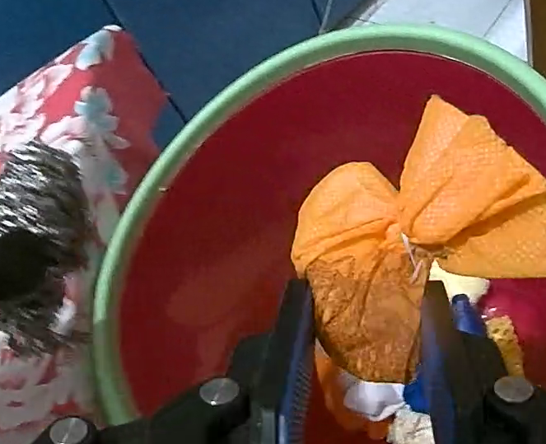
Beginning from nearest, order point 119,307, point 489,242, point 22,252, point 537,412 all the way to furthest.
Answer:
point 537,412, point 489,242, point 22,252, point 119,307

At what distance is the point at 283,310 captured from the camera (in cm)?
10.7

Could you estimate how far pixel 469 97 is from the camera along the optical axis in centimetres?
23.7

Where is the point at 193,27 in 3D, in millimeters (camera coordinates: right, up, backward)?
(-150, 336, -841)

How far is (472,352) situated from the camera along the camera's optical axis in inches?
3.54

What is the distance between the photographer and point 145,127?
39.7cm

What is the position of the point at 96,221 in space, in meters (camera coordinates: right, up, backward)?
(-0.099, -0.001, -0.272)

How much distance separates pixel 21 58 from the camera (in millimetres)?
658

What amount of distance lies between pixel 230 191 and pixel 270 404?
0.789ft

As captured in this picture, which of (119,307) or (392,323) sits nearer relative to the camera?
(392,323)

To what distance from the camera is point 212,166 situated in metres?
0.298

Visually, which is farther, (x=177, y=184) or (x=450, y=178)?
(x=177, y=184)

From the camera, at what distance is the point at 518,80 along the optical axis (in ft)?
0.646

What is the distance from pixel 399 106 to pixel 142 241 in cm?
16.2

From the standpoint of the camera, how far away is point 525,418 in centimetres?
6.8

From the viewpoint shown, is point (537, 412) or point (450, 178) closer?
point (537, 412)

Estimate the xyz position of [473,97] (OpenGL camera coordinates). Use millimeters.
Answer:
(100, 62, -235)

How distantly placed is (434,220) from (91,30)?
2.453 ft

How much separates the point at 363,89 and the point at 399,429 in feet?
0.778

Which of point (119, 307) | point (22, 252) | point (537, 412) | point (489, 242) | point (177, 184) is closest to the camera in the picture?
point (537, 412)

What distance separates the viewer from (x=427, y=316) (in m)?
0.104

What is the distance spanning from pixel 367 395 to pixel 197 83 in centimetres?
70.3

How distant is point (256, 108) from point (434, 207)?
0.195 metres
